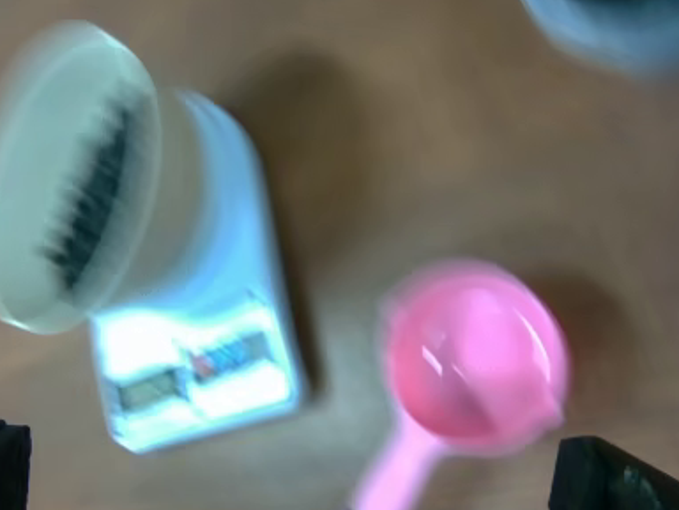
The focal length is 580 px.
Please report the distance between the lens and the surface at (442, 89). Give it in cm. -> 30.1 centimeters
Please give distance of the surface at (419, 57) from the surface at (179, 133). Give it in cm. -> 13.4 centimeters
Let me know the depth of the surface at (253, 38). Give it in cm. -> 38.3 centimeters
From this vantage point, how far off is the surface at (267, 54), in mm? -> 373 millimeters
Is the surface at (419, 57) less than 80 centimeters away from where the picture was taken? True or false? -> True
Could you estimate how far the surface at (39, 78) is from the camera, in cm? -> 33.5 centimeters
